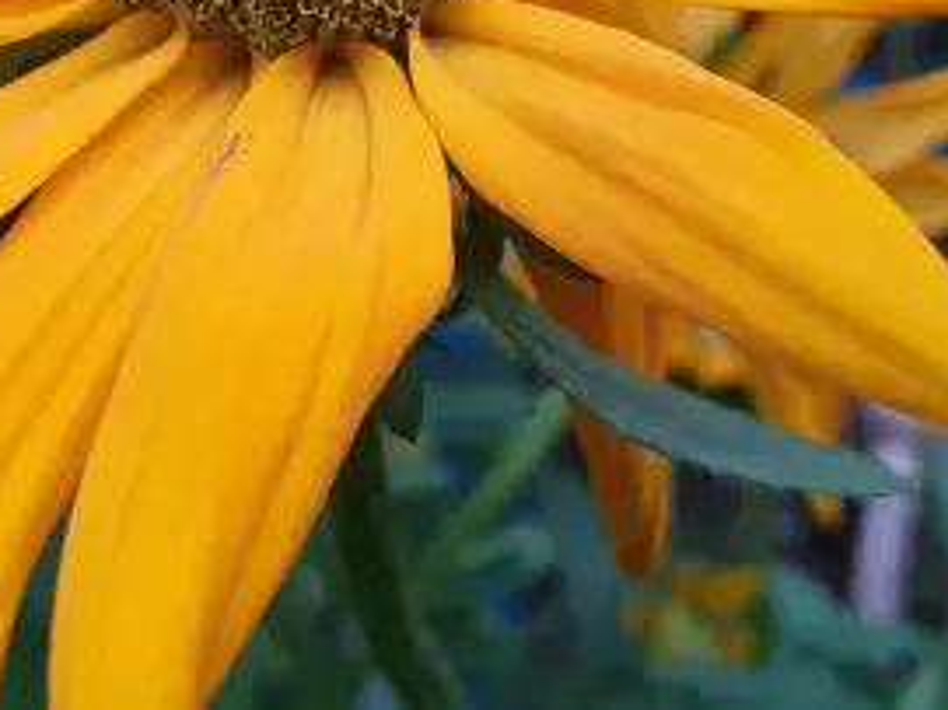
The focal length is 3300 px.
Work out how far the green leaf @ x=659, y=400 is from the camera's viewpoint. [cm]

16.0 centimetres

